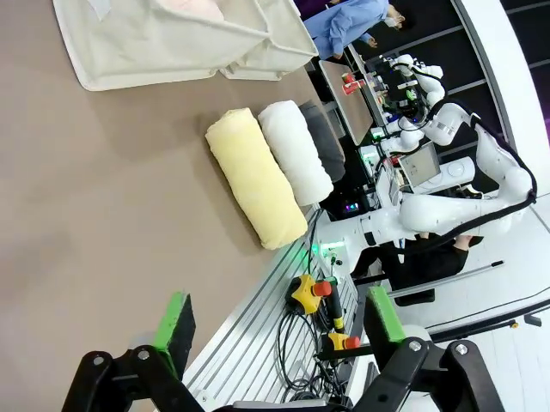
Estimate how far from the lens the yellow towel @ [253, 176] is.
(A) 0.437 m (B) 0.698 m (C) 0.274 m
A
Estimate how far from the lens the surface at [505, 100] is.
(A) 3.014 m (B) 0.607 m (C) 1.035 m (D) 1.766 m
A
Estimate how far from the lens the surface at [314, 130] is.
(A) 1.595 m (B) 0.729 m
B
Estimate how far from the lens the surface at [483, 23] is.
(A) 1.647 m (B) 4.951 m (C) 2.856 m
C
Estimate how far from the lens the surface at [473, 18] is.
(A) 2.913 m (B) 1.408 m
A
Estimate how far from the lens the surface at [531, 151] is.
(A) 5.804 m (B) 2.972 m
B
